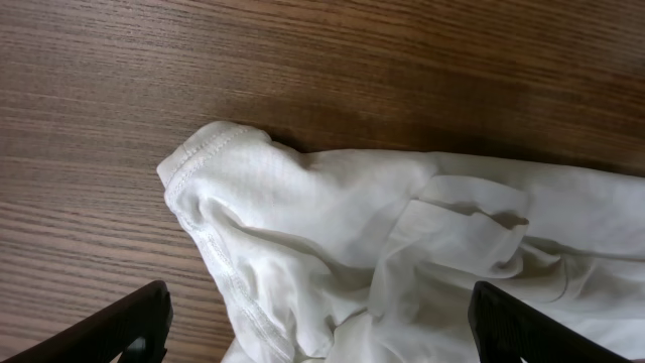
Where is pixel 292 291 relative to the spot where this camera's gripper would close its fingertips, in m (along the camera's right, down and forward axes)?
(-0.016, 0.027, 0.086)

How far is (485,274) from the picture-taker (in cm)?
19.0

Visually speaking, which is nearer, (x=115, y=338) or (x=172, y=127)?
(x=115, y=338)

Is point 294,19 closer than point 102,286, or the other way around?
point 294,19

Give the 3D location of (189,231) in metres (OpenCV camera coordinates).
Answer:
(-0.072, 0.027, 0.177)

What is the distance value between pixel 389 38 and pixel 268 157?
0.294 feet

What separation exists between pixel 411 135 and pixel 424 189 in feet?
0.105

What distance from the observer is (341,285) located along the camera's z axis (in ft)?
0.629

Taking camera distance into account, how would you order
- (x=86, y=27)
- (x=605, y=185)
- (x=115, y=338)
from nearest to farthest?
(x=115, y=338) < (x=86, y=27) < (x=605, y=185)

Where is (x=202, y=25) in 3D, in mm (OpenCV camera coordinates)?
(-61, -79, 164)

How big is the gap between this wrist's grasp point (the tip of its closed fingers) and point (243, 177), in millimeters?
95

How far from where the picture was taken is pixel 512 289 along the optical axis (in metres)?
0.198

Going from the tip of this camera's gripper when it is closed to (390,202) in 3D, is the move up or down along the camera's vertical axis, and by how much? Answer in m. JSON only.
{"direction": "up", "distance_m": 0.023}

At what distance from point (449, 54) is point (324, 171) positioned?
0.093 metres

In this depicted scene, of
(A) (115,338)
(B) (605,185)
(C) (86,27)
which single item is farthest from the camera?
(B) (605,185)

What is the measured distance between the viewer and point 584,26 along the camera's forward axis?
17.6 cm

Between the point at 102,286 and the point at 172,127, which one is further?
the point at 102,286

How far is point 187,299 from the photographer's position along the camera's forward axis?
21.5 centimetres

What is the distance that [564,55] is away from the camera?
180 millimetres

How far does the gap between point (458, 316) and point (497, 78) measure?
137mm

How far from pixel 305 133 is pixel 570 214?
17.1 cm

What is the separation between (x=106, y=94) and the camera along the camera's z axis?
171 mm

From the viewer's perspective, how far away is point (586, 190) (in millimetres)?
197

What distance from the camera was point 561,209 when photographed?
19.9 cm

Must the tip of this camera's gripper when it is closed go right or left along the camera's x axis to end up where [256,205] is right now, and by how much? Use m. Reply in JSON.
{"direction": "left", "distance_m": 0.035}

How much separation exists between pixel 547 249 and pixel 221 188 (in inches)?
8.07

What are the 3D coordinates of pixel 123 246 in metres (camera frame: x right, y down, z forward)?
(-0.123, 0.039, 0.199)
